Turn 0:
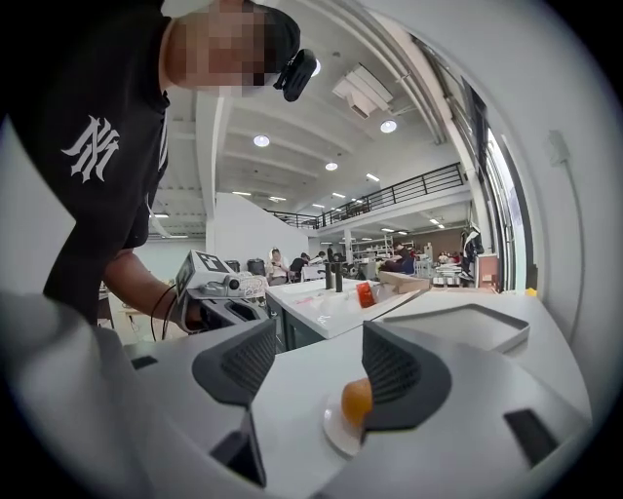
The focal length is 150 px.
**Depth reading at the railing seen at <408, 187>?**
~4.57 meters

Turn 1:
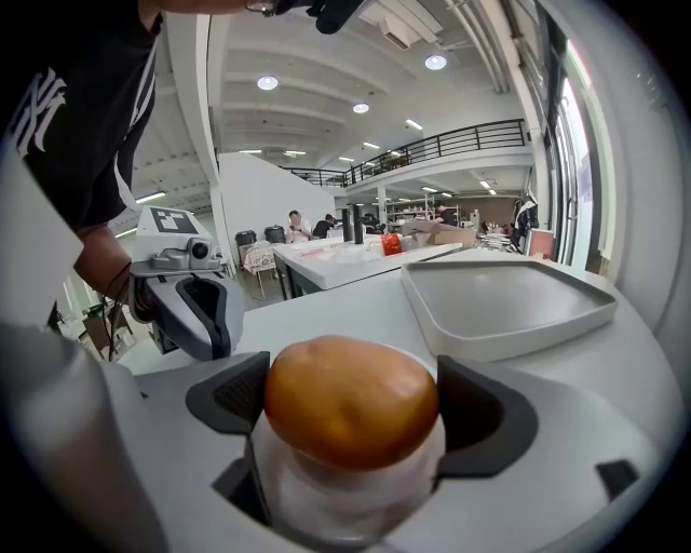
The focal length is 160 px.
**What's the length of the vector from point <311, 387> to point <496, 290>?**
~0.33 meters

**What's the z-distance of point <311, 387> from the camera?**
~0.07 meters

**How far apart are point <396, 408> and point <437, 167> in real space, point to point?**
~5.74 meters

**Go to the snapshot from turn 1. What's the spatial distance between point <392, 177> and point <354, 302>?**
~6.18 meters

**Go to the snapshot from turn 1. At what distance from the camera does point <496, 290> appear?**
~0.23 meters

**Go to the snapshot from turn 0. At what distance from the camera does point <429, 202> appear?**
~3.88 meters

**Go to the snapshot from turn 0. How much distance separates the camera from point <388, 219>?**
~5.29 meters

